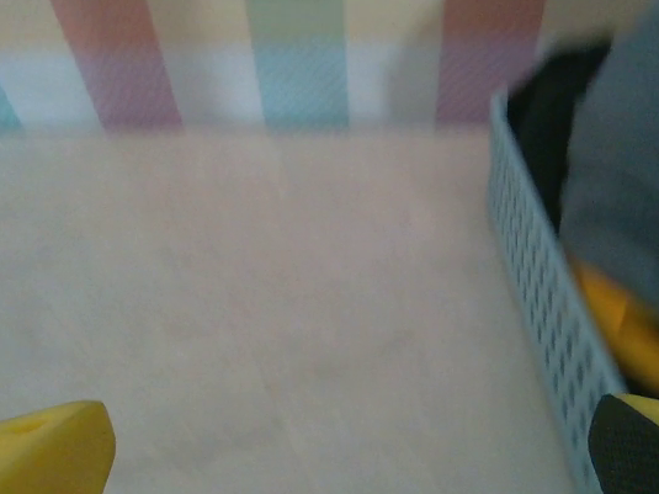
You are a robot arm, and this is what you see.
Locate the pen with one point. There isn't a pen in this view.
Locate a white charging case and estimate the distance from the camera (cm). I don't see a white charging case.
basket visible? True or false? true
